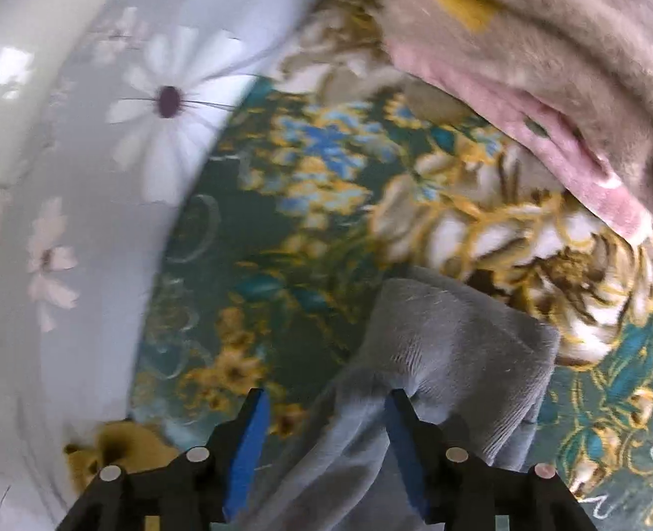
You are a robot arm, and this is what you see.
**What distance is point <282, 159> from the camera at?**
approx. 22.8 cm

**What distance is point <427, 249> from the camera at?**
approx. 18.6 cm

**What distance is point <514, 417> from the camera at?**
approx. 11.6 cm

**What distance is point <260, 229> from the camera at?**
approx. 23.0 cm

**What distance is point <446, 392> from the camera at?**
approx. 13.7 cm

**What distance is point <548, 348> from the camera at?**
approx. 12.2 cm

